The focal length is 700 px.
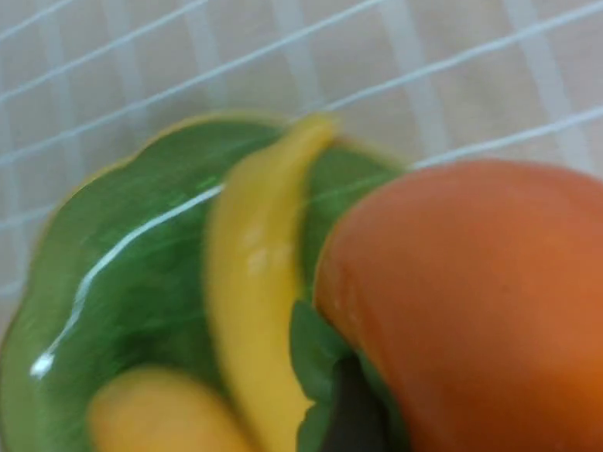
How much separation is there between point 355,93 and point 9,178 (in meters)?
0.214

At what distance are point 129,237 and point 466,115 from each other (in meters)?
0.157

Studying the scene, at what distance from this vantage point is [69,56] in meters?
0.393

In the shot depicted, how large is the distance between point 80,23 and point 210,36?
91 mm

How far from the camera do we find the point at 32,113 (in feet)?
1.312

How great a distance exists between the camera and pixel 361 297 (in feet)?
0.379

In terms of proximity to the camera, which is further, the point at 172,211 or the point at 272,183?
the point at 172,211

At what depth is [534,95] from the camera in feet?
0.925

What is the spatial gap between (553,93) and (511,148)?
2.6 centimetres

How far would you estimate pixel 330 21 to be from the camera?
324 mm

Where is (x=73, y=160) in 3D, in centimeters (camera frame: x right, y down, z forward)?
(-12.5, -3.6, 38.0)

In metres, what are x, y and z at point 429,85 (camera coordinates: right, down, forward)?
(0.054, -0.059, 0.300)

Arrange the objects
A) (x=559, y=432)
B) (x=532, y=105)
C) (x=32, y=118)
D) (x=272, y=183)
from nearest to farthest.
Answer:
(x=559, y=432) < (x=272, y=183) < (x=532, y=105) < (x=32, y=118)

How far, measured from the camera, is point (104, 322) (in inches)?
12.84

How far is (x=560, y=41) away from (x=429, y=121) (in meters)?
0.057

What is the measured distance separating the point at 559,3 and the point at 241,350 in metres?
0.182

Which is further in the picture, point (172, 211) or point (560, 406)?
point (172, 211)

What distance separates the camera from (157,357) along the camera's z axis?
31.6cm

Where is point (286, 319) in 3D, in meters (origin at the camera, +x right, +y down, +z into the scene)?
(-0.005, 0.033, 0.245)

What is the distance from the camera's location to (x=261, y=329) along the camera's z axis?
24.5 centimetres

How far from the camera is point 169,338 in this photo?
31.6 cm

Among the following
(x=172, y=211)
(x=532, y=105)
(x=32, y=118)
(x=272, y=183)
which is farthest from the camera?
(x=32, y=118)

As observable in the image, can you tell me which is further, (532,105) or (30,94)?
(30,94)
